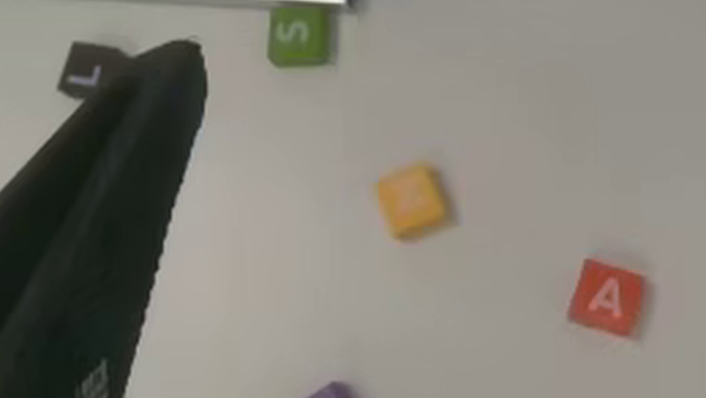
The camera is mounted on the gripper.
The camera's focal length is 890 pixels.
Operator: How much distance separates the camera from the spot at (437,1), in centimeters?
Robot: That's 48.7 centimeters.
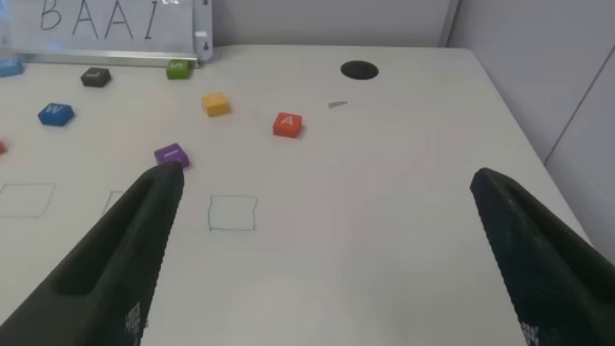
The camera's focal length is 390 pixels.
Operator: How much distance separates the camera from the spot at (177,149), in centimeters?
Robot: That's 45.5 centimeters.
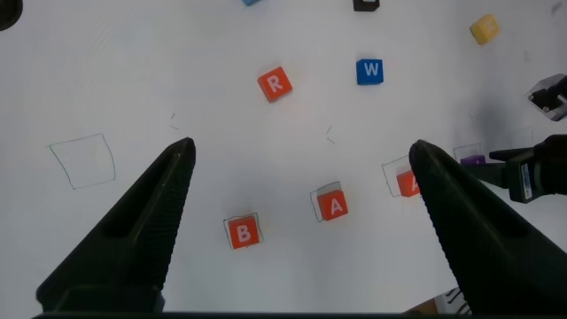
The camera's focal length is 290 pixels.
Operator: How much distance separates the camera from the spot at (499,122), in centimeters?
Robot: That's 43.6 centimeters.
